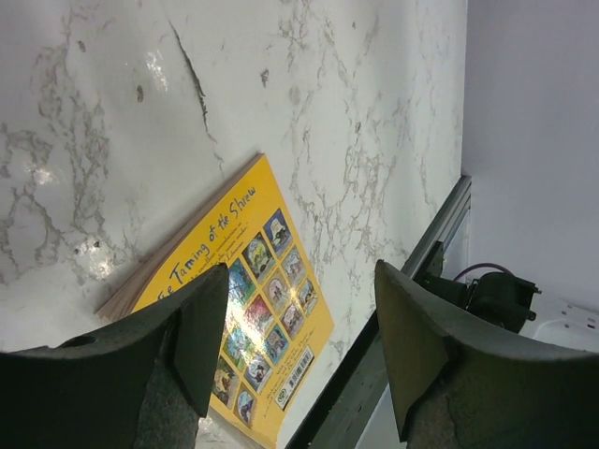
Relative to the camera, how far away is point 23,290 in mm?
142

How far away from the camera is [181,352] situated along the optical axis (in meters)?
0.09

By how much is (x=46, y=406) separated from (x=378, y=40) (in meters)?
0.36

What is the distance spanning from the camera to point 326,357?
36.5 centimetres

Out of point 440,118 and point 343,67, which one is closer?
point 343,67

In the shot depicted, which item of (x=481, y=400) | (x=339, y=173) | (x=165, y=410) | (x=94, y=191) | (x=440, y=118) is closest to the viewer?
(x=481, y=400)

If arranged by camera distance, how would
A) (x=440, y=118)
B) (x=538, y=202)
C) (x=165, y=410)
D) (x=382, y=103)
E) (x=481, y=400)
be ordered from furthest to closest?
1. (x=538, y=202)
2. (x=440, y=118)
3. (x=382, y=103)
4. (x=165, y=410)
5. (x=481, y=400)

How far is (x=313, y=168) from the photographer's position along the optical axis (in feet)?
0.94

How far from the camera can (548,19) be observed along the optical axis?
1.770 ft

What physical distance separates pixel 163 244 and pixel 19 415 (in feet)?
0.49

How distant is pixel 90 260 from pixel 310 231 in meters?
0.17

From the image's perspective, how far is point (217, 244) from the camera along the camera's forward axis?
210 mm

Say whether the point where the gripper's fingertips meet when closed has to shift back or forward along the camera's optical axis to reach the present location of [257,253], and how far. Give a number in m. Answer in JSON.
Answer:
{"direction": "forward", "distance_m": 0.092}

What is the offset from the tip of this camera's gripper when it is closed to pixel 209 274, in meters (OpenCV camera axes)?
(-0.032, -0.002, -0.021)

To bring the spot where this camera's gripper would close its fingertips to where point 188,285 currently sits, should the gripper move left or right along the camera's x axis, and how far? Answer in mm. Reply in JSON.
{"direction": "left", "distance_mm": 36}

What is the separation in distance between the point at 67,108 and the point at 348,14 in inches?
8.97

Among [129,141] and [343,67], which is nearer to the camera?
[129,141]

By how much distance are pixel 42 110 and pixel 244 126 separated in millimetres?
106

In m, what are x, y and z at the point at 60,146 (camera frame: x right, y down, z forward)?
(-0.096, -0.031, 0.143)

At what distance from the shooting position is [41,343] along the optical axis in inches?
5.91

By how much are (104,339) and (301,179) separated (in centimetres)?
21.4

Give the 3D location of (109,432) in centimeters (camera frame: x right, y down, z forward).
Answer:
(-3.4, 3.6, 6.3)

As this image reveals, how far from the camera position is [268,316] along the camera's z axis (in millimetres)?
262

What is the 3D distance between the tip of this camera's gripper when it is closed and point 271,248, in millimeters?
105

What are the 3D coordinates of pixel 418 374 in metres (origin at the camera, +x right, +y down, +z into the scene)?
(0.029, 0.037, 0.092)

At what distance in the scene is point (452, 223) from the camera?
0.67m

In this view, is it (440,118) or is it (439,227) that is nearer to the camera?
(440,118)
